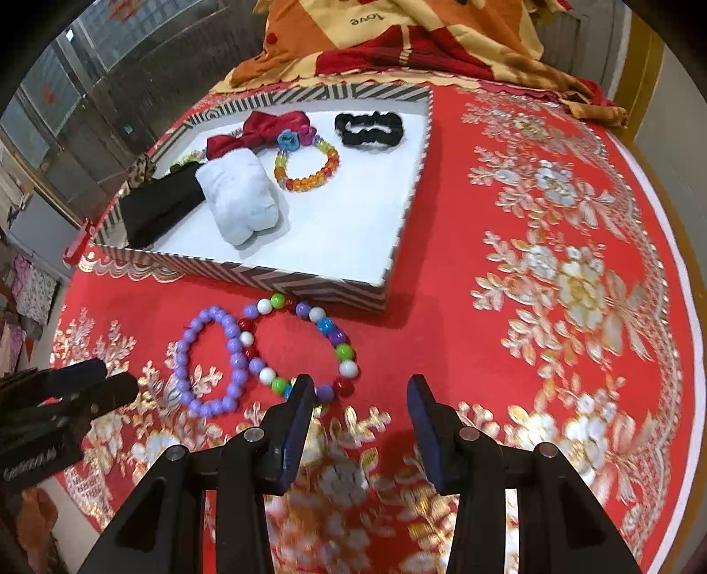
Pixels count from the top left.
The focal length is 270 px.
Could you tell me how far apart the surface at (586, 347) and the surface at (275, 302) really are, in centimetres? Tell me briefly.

Going straight from the surface at (586, 347) to the surface at (275, 302) covers 19.7 cm.

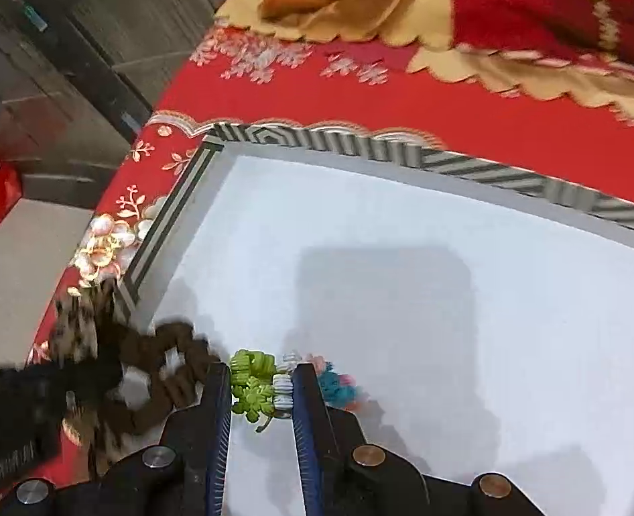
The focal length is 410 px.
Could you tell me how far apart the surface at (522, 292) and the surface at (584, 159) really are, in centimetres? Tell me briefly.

Going straight from the surface at (522, 292) to the surface at (584, 159) covers 11.0 cm.

